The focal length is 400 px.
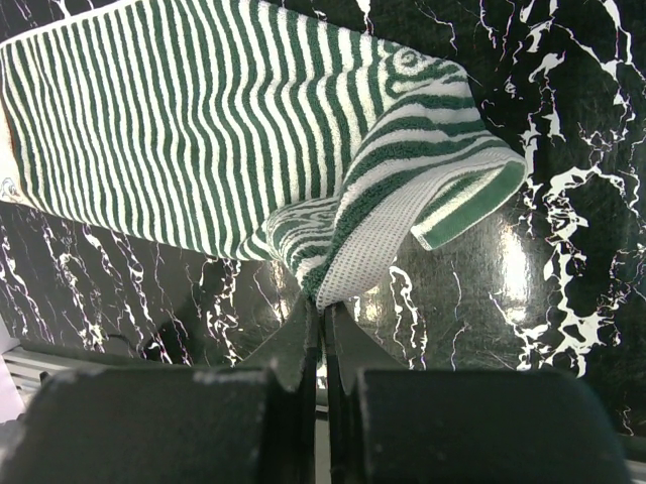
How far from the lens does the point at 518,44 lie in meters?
0.256

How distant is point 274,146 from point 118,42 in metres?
0.203

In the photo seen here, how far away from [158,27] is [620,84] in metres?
0.372

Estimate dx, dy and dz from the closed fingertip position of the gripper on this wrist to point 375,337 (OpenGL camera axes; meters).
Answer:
(0.048, -0.067, -0.228)

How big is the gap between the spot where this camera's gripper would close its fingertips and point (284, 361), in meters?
0.068

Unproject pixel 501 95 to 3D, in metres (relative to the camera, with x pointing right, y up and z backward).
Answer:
(0.120, 0.104, -0.270)

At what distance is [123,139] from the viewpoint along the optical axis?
1.371ft

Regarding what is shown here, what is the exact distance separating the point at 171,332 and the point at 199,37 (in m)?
0.345

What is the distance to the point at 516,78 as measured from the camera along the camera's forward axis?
0.263 m

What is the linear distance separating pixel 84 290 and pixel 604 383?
24.16 inches

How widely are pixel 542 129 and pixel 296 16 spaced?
200mm

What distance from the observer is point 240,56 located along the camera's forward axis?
0.335m

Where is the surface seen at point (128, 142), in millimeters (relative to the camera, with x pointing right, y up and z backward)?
(-210, 110, -416)

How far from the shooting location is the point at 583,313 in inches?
11.57

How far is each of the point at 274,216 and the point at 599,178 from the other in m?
0.248

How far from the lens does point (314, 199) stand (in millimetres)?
341

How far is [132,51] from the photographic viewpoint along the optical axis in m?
0.383

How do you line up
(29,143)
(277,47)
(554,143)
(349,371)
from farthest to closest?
(29,143) → (277,47) → (554,143) → (349,371)

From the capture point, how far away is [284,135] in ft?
1.094

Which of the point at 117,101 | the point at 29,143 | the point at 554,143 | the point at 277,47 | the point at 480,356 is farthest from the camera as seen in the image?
the point at 29,143

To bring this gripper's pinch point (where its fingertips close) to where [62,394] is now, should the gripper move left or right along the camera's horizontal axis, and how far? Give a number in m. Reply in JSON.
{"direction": "left", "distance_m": 0.021}

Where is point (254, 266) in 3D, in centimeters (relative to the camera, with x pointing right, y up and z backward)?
(-7.5, -2.1, -40.9)

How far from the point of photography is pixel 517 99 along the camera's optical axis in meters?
0.267

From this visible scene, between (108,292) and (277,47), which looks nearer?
(277,47)

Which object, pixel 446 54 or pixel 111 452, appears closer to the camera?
pixel 111 452

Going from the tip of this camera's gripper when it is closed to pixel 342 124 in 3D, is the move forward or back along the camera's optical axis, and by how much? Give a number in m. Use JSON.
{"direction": "forward", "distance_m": 0.159}

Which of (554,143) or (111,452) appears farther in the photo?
(554,143)
